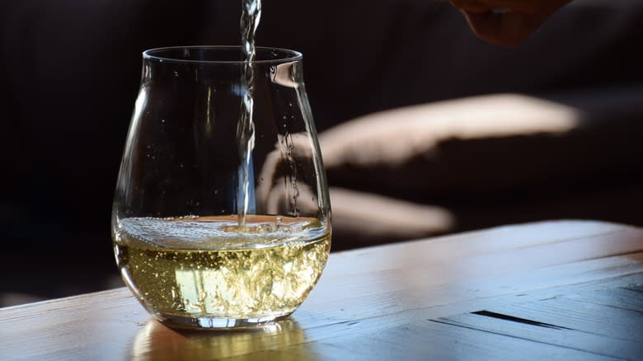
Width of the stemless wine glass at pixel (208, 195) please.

~8.6 centimeters

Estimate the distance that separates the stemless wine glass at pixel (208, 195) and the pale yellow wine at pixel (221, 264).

~2.9 centimeters

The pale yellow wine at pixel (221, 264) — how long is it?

~8.4 centimeters

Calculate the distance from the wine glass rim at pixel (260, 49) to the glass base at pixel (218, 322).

~12.0 centimeters

